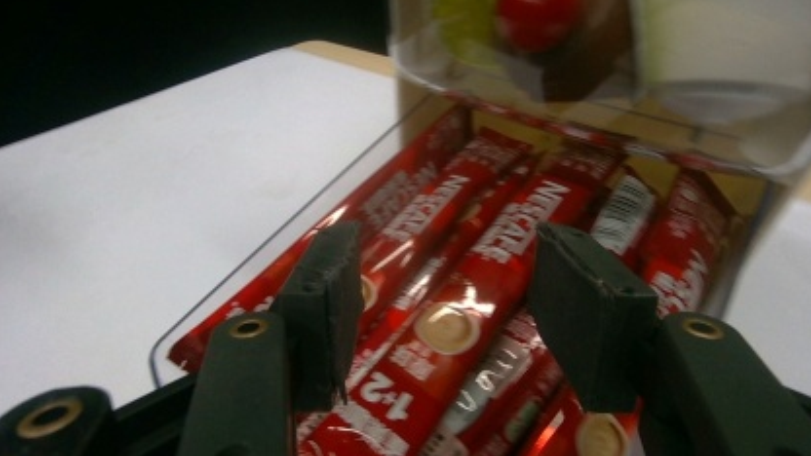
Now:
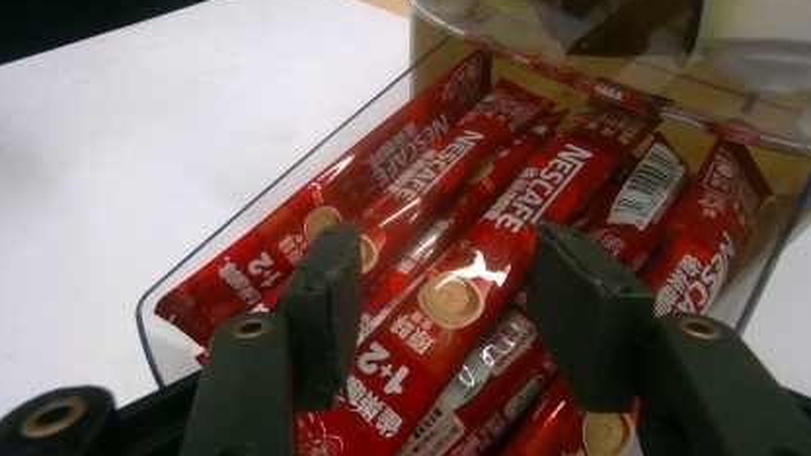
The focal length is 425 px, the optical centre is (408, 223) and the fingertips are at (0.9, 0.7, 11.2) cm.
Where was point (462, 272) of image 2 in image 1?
[455, 303]
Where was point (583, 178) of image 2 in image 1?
[562, 210]
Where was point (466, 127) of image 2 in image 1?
[452, 172]
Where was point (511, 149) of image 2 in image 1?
[496, 189]
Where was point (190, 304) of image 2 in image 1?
[200, 350]
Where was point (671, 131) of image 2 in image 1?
[638, 164]
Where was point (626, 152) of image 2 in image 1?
[600, 185]
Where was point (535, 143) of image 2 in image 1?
[516, 182]
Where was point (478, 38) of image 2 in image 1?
[457, 93]
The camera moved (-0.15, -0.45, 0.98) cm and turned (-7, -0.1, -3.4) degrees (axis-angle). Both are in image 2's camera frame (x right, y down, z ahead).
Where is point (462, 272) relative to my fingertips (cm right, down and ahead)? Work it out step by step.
Match in image 1: (455, 303)
Lens distortion: small
With the camera's turn undone = (455, 303) rotated by (7, 0.1, 3.4) degrees = (452, 253)
Shift in y = 253 - 272 = -19 px
Pixels from centre = 253 - 223 = 30 px
Depth = (focal length * move down - pixels from centre * move ahead) / shift = (425 * (-0.45) - 30 * 0.98) / (-19) = (-191.25 - 29.4) / (-19) = -220.65 / (-19) = 11.6 cm
Right of the camera = (x - centre x) * depth / focal length = (462 - 408) * 11.6 / 425 = 1.5 cm
Down from the camera = (y - centre y) * depth / focal length = (272 - 223) * 11.6 / 425 = 1.3 cm
From the fingertips = (right, down, depth) - fingertips = (1.5, 1.3, 11.6) - (0.9, 0.7, 11.2) = (0.6, 0.6, 0.4) cm
Would the fingertips close on that exact spot? yes
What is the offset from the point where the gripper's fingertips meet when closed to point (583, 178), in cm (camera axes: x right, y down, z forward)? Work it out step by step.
Match in image 1: (562, 210)
Lens distortion: small
With the camera's turn undone = (562, 210) rotated by (7, 0.1, 3.4) degrees = (566, 167)
Shift in x = 566 - 583 = -17 px
Pixels from centre = 566 - 408 = 158 px
Depth = (focal length * move right - pixels from centre * move ahead) / shift = (425 * (-0.15) - 158 * 0.98) / (-17) = (-63.75 - 154.84) / (-17) = -218.59 / (-17) = 12.9 cm
Right of the camera = (x - centre x) * depth / focal length = (583 - 408) * 12.9 / 425 = 5.3 cm
Down from the camera = (y - centre y) * depth / focal length = (178 - 223) * 12.9 / 425 = -1.4 cm
From the fingertips = (right, down, depth) - fingertips = (5.3, -1.4, 12.9) - (0.9, 0.7, 11.2) = (4.4, -2.1, 1.7) cm
Would the fingertips close on that exact spot? no
